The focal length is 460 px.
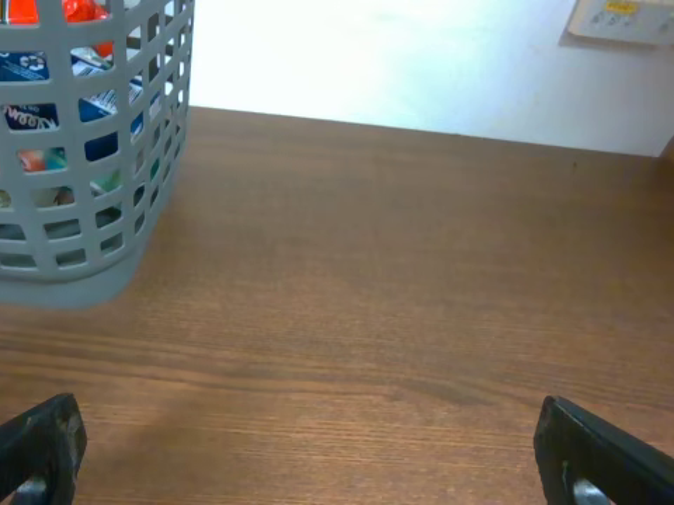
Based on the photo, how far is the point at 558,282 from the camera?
405 millimetres

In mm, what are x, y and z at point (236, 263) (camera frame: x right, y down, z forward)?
(-80, 8, 358)

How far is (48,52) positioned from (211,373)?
0.190 metres

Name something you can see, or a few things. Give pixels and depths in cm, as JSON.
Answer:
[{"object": "basket", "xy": [20, 246], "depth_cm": 24.5}]

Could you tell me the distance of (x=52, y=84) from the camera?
190 mm

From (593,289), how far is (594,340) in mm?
65

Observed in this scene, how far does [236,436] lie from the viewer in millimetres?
248

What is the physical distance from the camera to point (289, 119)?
0.589 m

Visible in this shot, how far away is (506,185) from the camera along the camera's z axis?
1.751 feet

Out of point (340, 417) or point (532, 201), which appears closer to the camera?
point (340, 417)

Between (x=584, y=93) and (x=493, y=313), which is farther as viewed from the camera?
(x=584, y=93)

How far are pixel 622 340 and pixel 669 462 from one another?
33.8 cm

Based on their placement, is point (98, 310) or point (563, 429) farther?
point (98, 310)

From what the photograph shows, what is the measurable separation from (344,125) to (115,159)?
0.396 m

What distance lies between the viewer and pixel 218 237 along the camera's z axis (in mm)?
380

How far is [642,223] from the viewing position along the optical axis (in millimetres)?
510

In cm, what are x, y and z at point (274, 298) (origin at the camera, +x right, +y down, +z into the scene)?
(-4.7, 3.4, 33.6)

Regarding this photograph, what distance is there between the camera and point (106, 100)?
0.230 m
